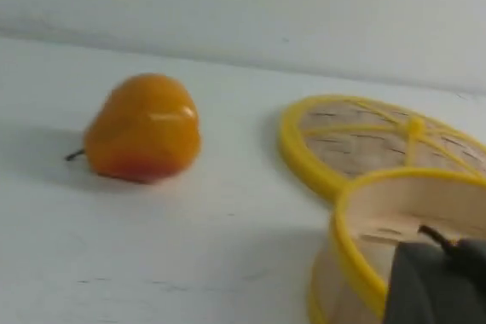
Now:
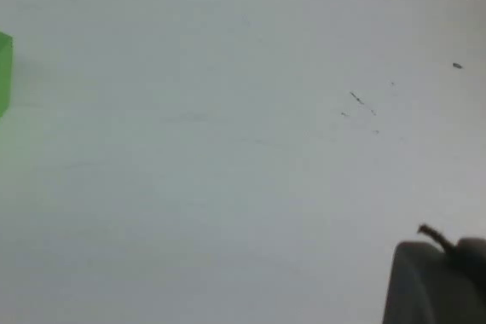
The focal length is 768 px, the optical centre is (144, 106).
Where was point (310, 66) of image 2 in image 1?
out of view
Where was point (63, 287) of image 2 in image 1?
out of view
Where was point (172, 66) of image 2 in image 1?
out of view
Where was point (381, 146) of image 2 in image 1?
out of view
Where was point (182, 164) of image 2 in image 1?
out of view
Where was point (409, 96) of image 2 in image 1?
out of view
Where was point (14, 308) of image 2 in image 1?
out of view
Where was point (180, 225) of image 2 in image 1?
out of view
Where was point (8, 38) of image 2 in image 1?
out of view
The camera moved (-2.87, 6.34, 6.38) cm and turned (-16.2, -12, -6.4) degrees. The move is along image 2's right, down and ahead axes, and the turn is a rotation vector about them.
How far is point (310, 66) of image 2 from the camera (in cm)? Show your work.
In image 1: out of view, so can't triangulate
Depth by eye ≈ 32.9 cm
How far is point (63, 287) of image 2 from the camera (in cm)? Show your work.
In image 1: out of view, so can't triangulate
Depth by eye ≈ 23.2 cm
